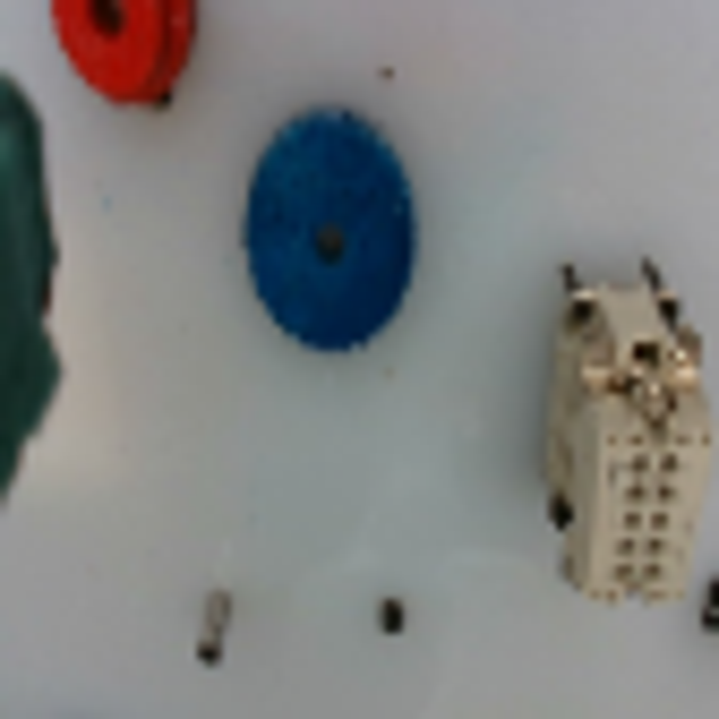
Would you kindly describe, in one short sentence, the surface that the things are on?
They are on a plain, pale grey surface.
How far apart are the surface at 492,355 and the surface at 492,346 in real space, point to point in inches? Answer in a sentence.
The distance from the surface at 492,355 to the surface at 492,346 is 0.2in.
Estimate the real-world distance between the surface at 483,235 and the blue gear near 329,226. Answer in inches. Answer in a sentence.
The straight-line distance between the surface at 483,235 and the blue gear near 329,226 is 2.9in.
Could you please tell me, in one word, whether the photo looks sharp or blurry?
Blurry
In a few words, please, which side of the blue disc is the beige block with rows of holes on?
To its right
